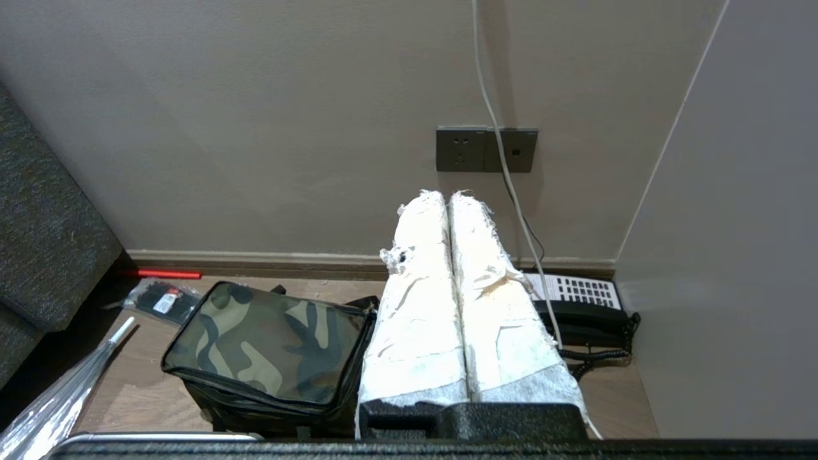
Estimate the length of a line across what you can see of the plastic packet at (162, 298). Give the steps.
Real size ≈ 9.2 cm
Endpoints: (156, 317), (168, 282)
Size in the image = √((168 - 156)² + (317 - 282)²) = 37 px
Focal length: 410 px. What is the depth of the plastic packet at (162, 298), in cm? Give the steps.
Depth = focal length × real size / size in the image = 410 × 9.2 / 37 = 101.9 cm
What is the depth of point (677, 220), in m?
0.671
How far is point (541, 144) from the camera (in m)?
0.726
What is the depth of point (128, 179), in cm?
84.8
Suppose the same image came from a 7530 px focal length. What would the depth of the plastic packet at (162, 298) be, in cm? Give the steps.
Depth = focal length × real size / size in the image = 7530 × 9.2 / 37 = 1872.3 cm
